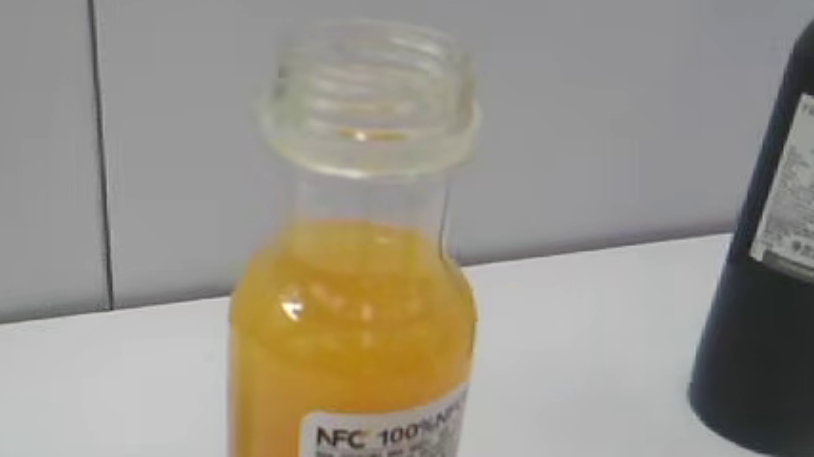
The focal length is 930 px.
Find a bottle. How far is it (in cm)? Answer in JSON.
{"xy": [353, 318], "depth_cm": 17.2}
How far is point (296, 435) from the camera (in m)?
0.184
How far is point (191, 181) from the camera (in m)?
0.406
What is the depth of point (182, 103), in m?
0.385
